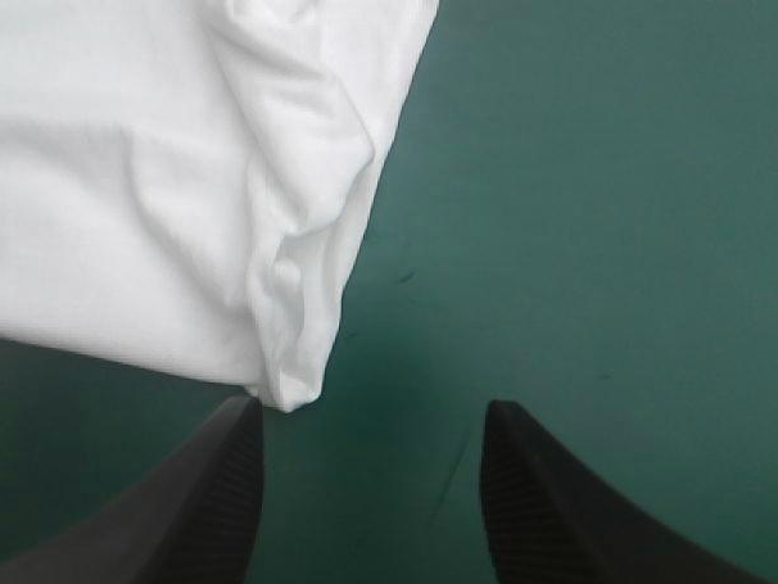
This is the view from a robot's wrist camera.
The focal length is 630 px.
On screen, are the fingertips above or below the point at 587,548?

In the photo, the fingertips are above the point at 587,548.

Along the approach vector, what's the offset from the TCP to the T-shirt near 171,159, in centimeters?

The T-shirt near 171,159 is 14.3 centimeters ahead.

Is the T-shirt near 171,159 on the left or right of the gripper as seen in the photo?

Left, no doubt.

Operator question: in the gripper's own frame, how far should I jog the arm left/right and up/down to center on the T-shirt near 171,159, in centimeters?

Shift 7.7 centimeters to the left and 2.9 centimeters up.

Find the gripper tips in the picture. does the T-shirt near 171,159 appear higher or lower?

In the picture, the T-shirt near 171,159 appears higher than the gripper tips.

